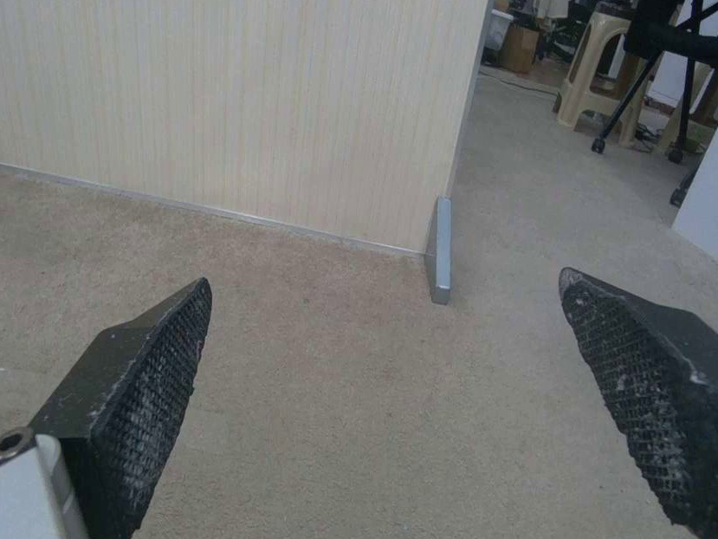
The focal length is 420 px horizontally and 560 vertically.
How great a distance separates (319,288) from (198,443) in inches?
13.21

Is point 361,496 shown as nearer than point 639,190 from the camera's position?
Yes

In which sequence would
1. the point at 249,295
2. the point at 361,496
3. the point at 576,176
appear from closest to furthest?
the point at 361,496
the point at 249,295
the point at 576,176

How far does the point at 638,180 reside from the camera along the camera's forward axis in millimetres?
1750

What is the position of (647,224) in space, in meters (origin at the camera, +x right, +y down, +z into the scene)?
(0.947, -0.111, 1.399)

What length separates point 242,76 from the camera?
0.818 meters

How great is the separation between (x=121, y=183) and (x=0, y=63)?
0.268 m

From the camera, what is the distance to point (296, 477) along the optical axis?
0.514m

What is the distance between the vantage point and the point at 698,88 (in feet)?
6.920

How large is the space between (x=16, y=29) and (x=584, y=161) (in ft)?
6.260

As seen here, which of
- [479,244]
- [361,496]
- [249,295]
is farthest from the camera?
[479,244]

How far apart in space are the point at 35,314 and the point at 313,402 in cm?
43.1

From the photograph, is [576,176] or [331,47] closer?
[331,47]

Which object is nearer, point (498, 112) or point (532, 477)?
point (532, 477)

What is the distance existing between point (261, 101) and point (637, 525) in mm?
804

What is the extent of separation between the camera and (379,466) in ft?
1.790

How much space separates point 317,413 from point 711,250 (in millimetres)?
1357

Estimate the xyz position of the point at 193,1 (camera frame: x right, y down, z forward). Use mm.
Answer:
(-304, -368, 768)

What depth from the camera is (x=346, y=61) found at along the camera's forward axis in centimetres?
80.4

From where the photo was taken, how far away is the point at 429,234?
0.938 metres

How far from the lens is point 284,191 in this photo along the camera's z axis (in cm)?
91.2

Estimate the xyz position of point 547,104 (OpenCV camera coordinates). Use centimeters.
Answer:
(111.7, -73.2, 252.7)

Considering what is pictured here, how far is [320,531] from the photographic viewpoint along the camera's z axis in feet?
1.544
